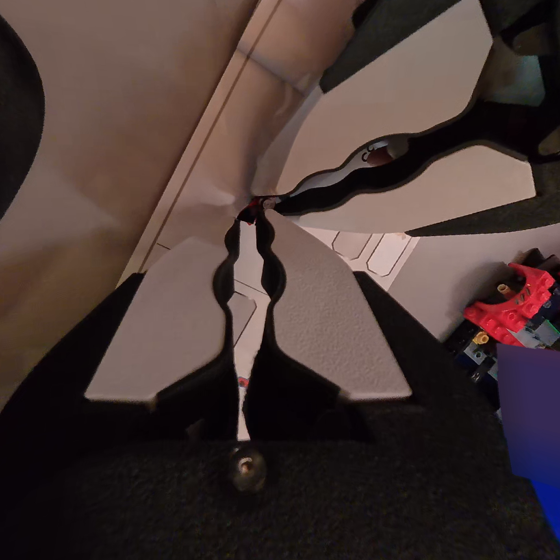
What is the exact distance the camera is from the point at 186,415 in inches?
2.83

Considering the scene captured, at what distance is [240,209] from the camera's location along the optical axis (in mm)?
153

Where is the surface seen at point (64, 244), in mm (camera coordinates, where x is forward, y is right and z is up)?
(140, -99, 17)

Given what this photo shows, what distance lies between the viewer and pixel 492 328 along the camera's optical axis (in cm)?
19.5

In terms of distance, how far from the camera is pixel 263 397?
0.597 ft

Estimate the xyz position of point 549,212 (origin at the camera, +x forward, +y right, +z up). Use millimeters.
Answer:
(111, 85, 23)

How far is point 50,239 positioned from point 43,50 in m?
0.078

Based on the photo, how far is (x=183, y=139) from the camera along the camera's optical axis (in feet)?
0.451

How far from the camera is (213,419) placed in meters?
0.179

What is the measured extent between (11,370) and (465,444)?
7.30 inches

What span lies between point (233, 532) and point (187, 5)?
0.168m

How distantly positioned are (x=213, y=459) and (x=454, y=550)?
0.110ft

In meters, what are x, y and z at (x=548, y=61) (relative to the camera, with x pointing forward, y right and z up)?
(0.087, 0.071, 0.059)

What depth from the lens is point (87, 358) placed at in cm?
7.0

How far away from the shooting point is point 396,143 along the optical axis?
0.142m

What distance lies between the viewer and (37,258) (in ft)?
0.456

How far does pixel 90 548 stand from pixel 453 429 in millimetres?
59
